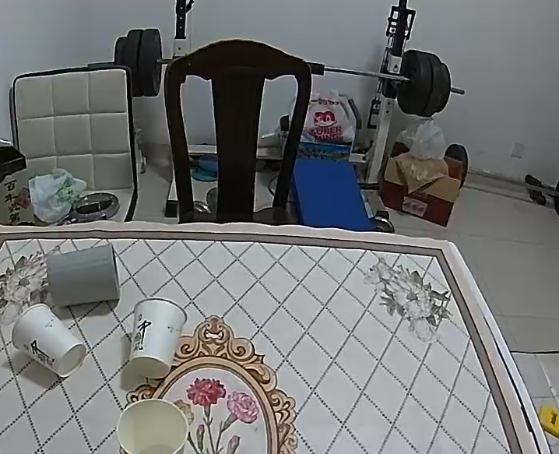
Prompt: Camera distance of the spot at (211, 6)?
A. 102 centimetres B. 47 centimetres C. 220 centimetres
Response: C.

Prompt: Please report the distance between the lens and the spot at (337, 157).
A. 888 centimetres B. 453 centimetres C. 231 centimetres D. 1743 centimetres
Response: C.

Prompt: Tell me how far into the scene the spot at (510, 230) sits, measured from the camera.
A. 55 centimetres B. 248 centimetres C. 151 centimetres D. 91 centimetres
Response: B.

